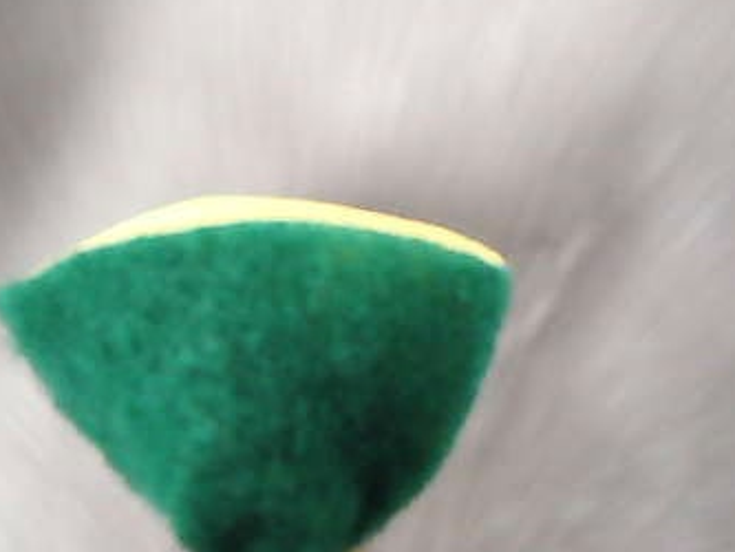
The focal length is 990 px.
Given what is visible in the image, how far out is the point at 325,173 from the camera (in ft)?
0.613

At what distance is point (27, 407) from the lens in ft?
0.595

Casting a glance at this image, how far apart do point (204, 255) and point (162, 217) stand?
74mm

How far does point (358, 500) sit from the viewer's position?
113 millimetres

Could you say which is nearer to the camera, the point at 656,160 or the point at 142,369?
the point at 142,369

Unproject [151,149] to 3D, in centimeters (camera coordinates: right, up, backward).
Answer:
(-4.1, 2.4, -18.9)

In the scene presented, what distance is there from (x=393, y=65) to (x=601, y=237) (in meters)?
0.049

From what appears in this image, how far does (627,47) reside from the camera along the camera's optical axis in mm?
188

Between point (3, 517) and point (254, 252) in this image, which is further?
point (3, 517)

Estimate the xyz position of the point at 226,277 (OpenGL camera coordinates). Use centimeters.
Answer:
(-1.6, 0.0, -11.5)

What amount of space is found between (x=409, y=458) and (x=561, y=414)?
66mm

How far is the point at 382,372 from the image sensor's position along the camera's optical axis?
0.116 m

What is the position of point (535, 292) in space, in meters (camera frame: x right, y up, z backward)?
(0.030, -0.003, -0.182)

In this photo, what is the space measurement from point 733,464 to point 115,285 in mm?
114

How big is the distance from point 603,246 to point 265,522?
0.099 m

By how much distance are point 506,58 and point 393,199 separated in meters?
0.032

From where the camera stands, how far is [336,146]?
0.187m

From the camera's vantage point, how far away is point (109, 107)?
190 mm

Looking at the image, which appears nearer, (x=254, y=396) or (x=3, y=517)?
(x=254, y=396)

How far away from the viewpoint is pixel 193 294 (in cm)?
11.4

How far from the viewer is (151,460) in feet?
0.371
